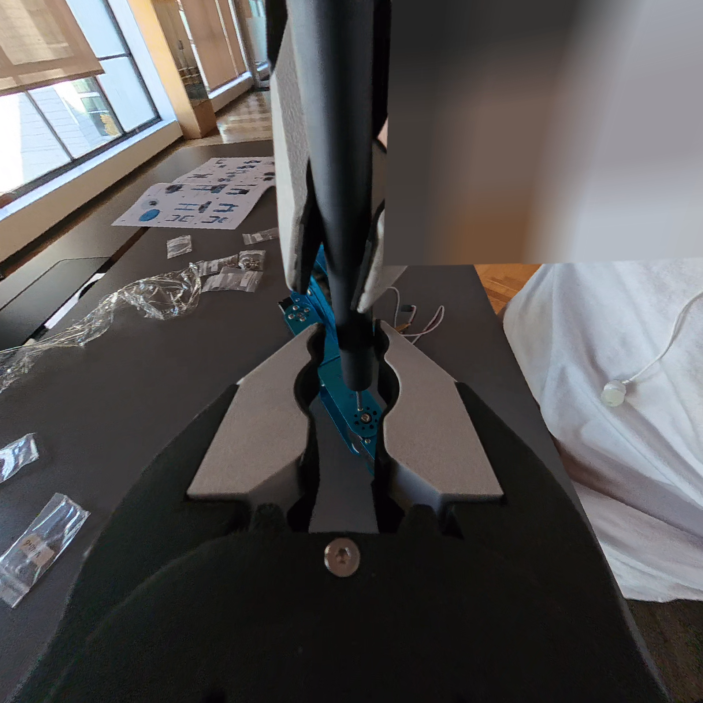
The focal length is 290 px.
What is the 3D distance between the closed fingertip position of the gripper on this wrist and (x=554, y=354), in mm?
193

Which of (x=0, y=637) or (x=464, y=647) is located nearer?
(x=464, y=647)

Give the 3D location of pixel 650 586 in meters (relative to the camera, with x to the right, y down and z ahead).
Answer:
(0.274, 0.216, 0.271)

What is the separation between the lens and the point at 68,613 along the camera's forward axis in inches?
1.87

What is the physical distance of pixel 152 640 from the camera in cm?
4.2

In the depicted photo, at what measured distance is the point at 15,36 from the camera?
9.975ft

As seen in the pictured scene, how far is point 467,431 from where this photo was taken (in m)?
0.077

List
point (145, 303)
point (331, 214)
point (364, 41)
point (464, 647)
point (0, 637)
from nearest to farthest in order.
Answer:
point (464, 647) → point (364, 41) → point (331, 214) → point (0, 637) → point (145, 303)

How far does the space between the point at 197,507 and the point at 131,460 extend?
267 millimetres

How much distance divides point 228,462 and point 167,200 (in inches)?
30.90

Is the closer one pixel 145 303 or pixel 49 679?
pixel 49 679

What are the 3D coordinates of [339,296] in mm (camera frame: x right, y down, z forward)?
(-4, -21, 110)

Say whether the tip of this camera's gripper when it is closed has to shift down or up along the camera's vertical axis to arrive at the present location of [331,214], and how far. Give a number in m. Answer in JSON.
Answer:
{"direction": "up", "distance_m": 0.027}

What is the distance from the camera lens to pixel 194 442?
75mm

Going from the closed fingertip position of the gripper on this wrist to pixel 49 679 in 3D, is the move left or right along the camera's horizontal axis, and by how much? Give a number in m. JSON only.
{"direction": "left", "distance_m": 0.042}

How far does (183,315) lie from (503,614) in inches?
17.21

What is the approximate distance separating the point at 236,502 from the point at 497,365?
0.296m

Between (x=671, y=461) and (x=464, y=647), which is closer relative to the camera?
(x=464, y=647)

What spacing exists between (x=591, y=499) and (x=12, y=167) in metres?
5.124

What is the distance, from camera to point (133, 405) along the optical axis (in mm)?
302

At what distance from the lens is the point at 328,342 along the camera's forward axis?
21.8 centimetres

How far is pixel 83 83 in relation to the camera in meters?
3.851

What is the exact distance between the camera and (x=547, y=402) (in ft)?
0.834

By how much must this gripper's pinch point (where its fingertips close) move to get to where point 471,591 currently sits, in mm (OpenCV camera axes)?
(19, 52, -107)

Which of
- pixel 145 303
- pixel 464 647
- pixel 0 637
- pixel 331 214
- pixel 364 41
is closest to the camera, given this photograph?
pixel 464 647

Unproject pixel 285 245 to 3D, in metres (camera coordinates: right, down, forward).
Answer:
(-0.022, -0.035, 0.097)

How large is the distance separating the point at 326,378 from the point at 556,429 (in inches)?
7.87
